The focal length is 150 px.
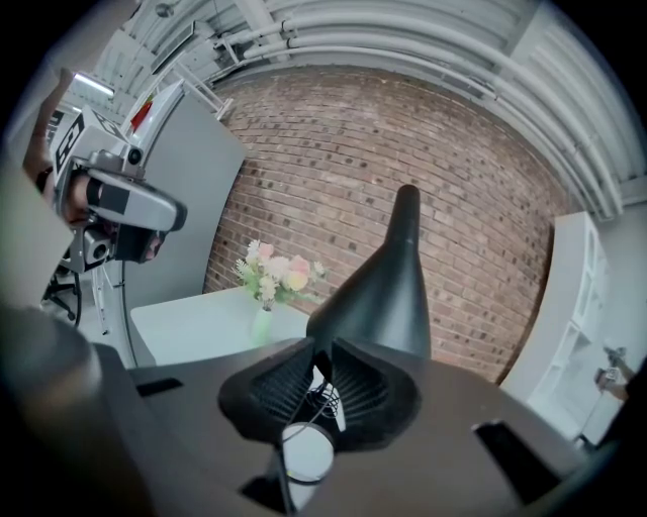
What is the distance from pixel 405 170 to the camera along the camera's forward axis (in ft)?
2.171

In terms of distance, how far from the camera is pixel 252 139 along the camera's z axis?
0.846m

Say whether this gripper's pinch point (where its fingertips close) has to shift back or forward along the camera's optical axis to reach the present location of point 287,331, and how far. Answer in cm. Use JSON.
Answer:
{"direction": "forward", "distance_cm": 44.1}

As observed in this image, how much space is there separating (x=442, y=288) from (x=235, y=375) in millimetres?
851

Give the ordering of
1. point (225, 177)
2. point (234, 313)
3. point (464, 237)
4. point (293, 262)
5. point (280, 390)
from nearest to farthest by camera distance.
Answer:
1. point (280, 390)
2. point (293, 262)
3. point (234, 313)
4. point (464, 237)
5. point (225, 177)

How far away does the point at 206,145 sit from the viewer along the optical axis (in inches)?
20.59

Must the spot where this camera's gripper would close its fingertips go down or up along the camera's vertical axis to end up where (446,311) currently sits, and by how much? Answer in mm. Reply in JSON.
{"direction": "down", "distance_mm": 213}

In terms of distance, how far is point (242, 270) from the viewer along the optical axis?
32.9 cm

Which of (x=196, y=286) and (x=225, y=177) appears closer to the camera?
(x=225, y=177)

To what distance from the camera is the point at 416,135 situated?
644 mm

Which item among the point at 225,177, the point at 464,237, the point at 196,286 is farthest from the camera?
the point at 196,286

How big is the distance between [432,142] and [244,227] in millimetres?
1194

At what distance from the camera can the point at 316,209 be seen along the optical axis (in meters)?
0.753

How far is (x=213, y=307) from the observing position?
496 mm

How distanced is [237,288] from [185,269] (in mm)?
346

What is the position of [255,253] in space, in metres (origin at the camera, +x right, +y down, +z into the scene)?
(-0.155, -0.010, 0.335)

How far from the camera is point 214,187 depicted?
0.684 m

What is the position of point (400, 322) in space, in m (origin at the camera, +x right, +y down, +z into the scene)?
(0.066, 0.055, 0.116)

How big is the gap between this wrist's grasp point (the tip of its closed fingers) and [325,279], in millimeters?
642

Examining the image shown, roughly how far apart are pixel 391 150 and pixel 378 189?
24.8cm

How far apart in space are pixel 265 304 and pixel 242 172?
0.902 m

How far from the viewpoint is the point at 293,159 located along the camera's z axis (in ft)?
2.560

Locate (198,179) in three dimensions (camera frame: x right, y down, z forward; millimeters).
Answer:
(-602, -385, 574)

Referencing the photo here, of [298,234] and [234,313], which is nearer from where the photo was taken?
[234,313]

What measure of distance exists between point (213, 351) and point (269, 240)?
594 mm

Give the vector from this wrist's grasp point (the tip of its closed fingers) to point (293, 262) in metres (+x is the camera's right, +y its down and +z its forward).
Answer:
(-0.056, -0.045, 0.221)

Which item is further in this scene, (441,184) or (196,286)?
(196,286)
